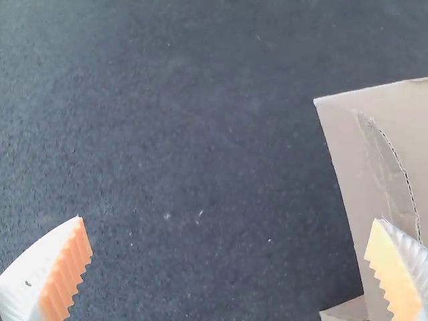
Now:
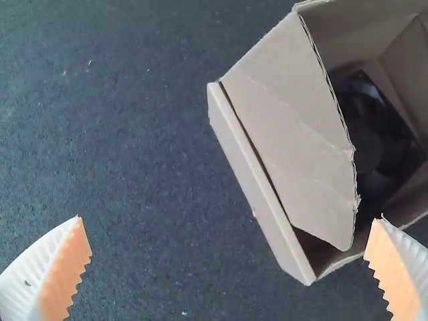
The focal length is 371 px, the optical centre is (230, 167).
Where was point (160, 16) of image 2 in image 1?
[288, 172]
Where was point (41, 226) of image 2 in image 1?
out of view
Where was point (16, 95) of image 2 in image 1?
[100, 222]
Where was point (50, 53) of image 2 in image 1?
[149, 182]
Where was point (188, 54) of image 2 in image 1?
[313, 228]
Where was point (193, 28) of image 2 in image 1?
[322, 196]
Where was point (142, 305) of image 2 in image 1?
out of view
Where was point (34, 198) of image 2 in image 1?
out of view
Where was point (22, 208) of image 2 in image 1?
out of view
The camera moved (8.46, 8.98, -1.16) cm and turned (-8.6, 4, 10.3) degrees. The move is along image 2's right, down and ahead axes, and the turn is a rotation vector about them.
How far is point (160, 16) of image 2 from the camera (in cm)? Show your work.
In image 1: (288, 172)
Lens distortion: too large to triangulate
Depth by eye: about 30.3 cm
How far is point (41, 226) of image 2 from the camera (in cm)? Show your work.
In image 1: out of view, so can't triangulate
Depth by eye: about 26.7 cm
